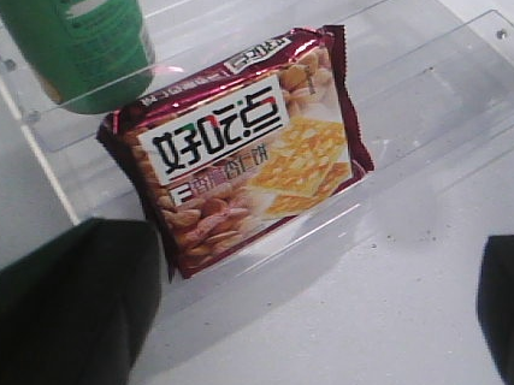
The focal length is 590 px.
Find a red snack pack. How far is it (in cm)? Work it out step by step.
Position in the image: (234, 149)
Edges: (141, 199), (347, 92)
Size in pixels = √((347 − 141)² + (199 − 92)²) = 232 px
Actual size ≈ 13.6 cm
Depth = focal length × actual size ÷ size in pixels = 590 × 13.6 ÷ 232 = 34.6 cm
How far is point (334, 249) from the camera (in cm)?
39.8
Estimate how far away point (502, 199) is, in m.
0.42
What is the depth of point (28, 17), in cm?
28.0
